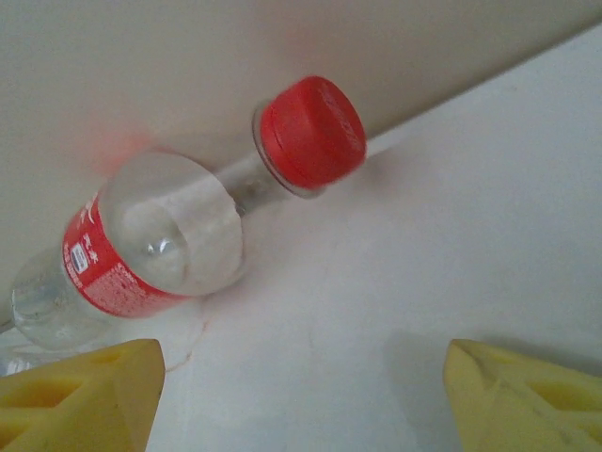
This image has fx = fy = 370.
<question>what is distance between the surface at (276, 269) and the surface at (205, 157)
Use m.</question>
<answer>The distance separating the surface at (276, 269) and the surface at (205, 157) is roughly 0.058 meters.</answer>
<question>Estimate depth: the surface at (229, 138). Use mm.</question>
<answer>The surface at (229, 138) appears at a camera distance of 149 millimeters.</answer>
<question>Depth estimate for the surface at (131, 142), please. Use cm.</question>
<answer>Measured from the camera, the surface at (131, 142) is 14.6 centimeters away.</answer>
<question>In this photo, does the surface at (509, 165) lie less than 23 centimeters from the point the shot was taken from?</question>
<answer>yep</answer>
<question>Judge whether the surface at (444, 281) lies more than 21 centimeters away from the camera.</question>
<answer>nope</answer>
